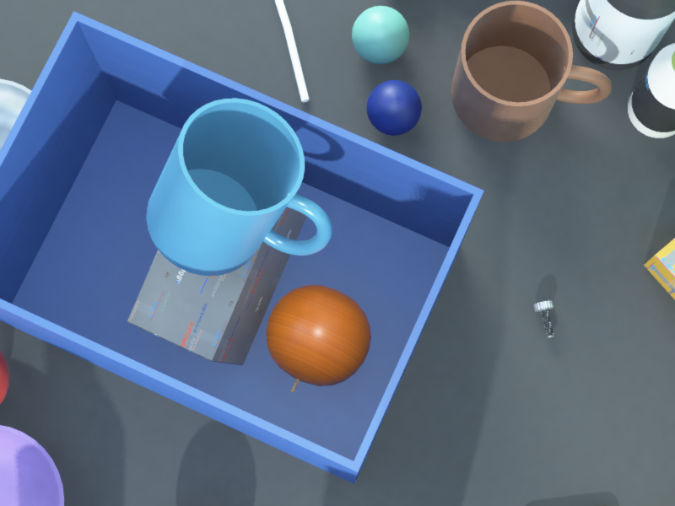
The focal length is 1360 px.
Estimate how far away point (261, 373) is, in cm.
103.2
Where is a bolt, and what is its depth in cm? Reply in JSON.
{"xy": [545, 315], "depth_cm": 103.5}
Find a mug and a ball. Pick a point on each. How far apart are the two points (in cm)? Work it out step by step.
Mug: at (237, 176), depth ≈ 95.4 cm
Ball: at (394, 107), depth ≈ 103.6 cm
Gap in the image plane ≈ 12.7 cm
Depth gap = 103.6 - 95.4 = 8.2 cm
Distance = sqrt(gap in the image plane^2 + depth gap^2) = sqrt(12.7^2 + 8.2^2) = 15.1 cm
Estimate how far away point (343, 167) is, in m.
0.968
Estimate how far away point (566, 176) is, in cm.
106.8
